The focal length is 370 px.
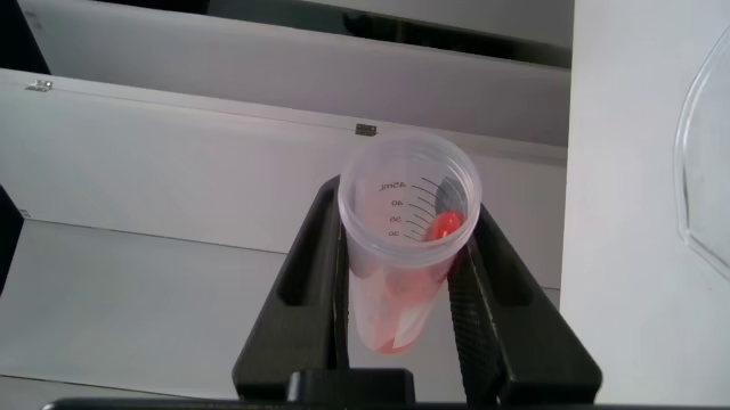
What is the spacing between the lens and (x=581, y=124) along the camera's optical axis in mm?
302

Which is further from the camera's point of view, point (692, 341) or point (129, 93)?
point (129, 93)

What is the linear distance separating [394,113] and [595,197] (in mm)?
801

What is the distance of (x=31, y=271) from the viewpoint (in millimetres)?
1121

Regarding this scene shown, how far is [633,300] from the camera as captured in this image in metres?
0.23

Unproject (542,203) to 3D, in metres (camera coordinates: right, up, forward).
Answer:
(0.425, 0.001, 0.847)

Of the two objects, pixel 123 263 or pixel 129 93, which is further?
pixel 123 263

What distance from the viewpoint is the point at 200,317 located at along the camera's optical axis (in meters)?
1.08

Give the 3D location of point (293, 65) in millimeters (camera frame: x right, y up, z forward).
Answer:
(-171, 368, 976)

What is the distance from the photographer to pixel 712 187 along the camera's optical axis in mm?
187

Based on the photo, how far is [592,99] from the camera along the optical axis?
0.29m

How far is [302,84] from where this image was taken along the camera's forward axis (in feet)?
3.30

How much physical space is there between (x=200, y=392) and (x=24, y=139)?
0.82 m

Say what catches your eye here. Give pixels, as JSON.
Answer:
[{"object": "red tube", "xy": [406, 246]}]

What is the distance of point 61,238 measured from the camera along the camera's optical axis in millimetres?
1139

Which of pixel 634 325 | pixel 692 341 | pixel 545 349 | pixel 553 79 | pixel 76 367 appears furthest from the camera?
pixel 76 367

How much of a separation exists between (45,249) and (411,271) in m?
1.44

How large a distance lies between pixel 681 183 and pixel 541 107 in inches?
33.94
